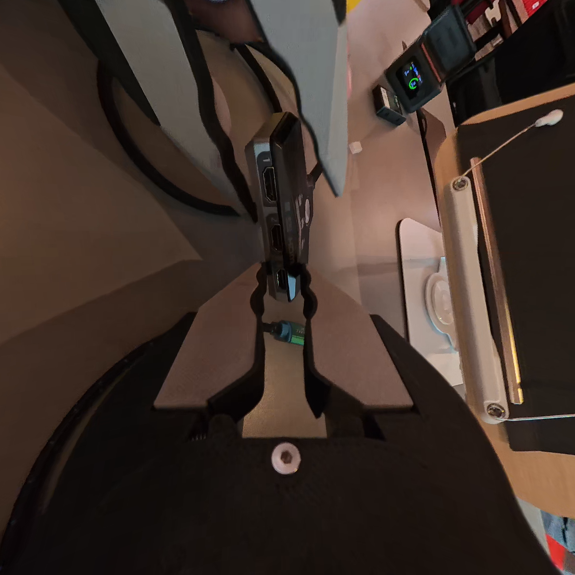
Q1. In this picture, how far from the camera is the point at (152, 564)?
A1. Around 3.7 centimetres.

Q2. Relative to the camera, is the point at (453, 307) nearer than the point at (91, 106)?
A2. No.

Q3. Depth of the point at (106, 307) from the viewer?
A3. Around 13.4 centimetres.

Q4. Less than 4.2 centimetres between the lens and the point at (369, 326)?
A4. No.

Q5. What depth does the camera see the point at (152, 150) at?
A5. Around 16.2 centimetres.

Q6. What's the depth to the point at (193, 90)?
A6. Around 10.1 centimetres.

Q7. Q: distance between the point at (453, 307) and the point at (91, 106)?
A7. Around 31.0 centimetres.

